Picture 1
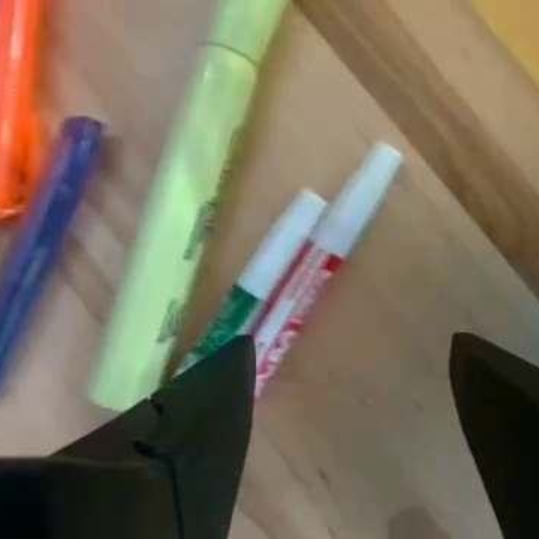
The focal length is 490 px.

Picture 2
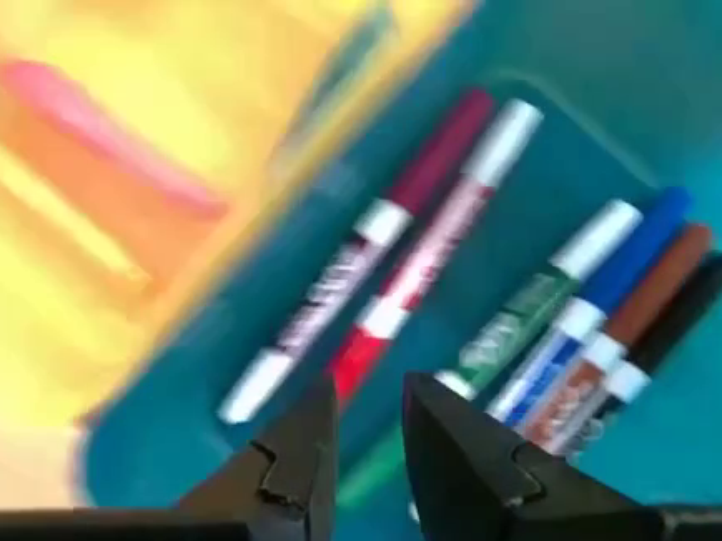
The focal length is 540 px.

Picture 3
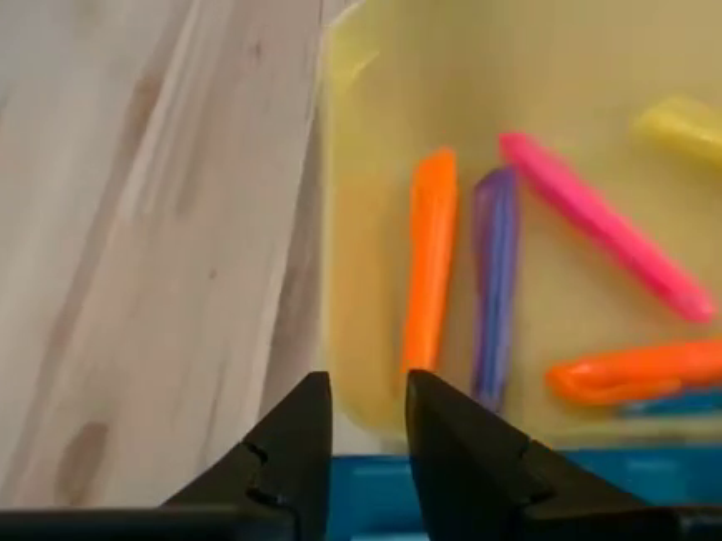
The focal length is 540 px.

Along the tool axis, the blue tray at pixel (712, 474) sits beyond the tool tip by two centimetres.
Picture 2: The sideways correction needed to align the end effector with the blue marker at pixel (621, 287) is nine centimetres right.
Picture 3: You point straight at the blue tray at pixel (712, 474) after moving ten centimetres right and four centimetres down.
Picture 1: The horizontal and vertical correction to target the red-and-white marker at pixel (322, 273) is one centimetre left and one centimetre up.
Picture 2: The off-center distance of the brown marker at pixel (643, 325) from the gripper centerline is nine centimetres right.
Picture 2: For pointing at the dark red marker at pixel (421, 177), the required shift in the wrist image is up.
